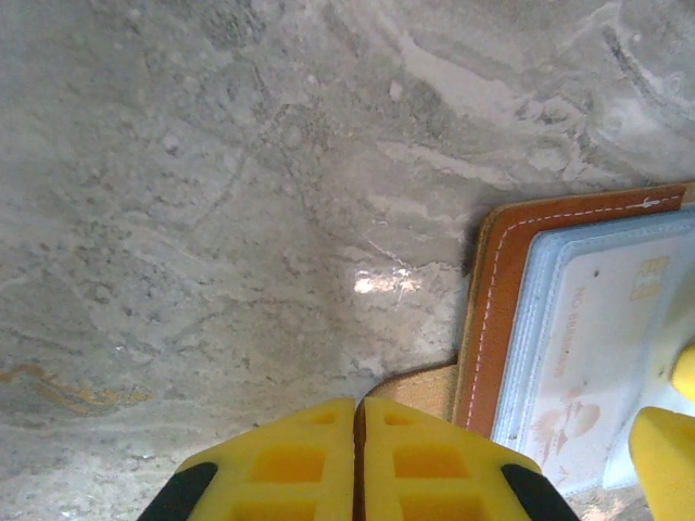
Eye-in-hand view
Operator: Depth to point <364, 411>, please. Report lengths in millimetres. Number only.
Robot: 81
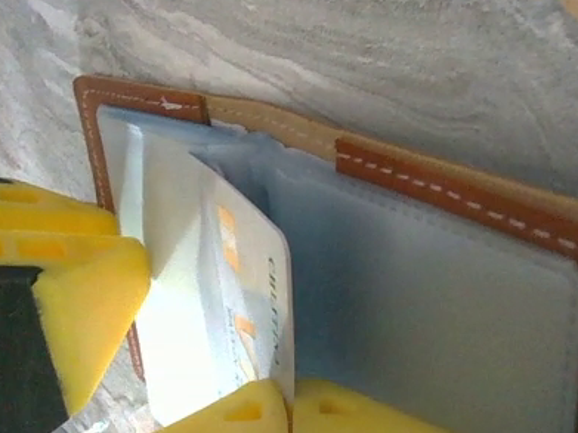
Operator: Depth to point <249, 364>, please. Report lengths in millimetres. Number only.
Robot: 115
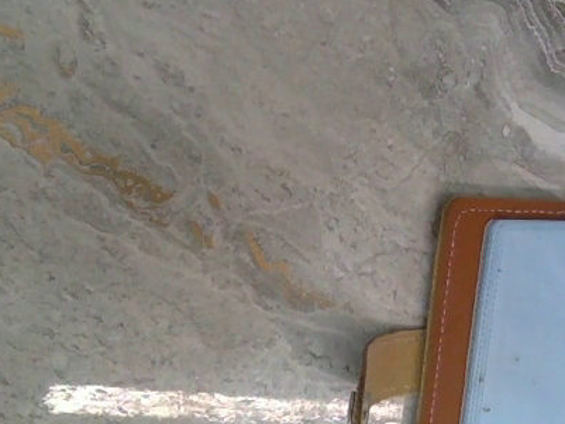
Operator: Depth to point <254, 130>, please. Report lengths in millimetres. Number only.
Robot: 147
